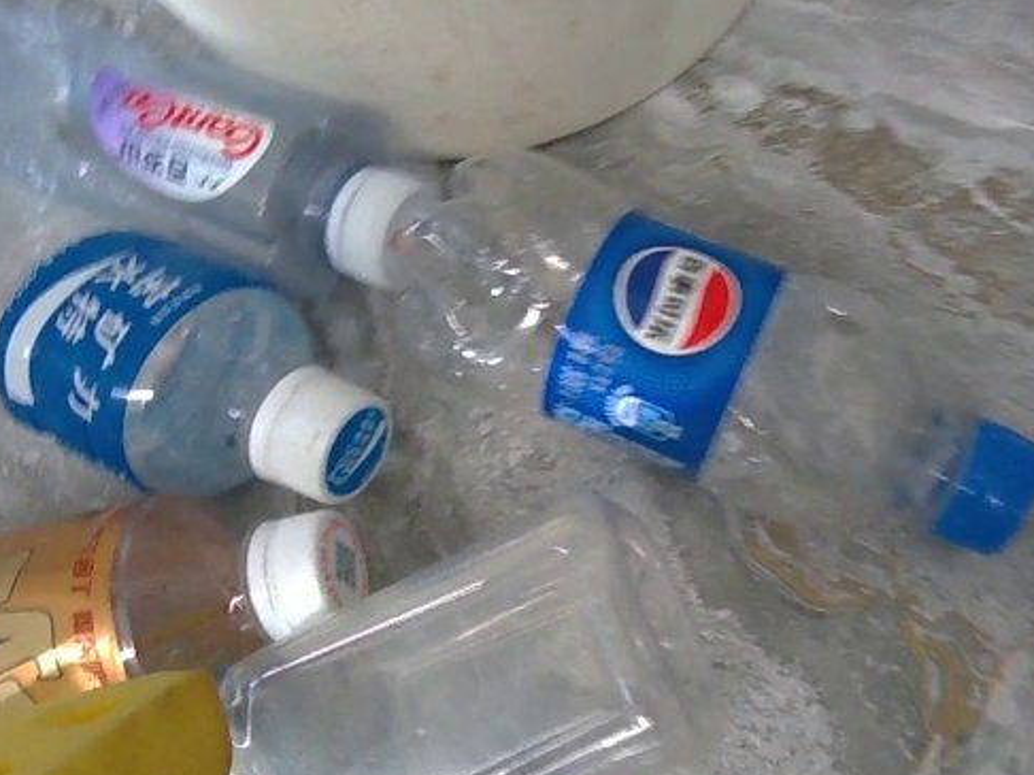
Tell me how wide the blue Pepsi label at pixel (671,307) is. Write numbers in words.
Four centimetres.

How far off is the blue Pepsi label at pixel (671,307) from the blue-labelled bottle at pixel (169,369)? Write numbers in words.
Twelve centimetres.

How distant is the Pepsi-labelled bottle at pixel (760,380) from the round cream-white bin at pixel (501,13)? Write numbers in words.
Twelve centimetres.

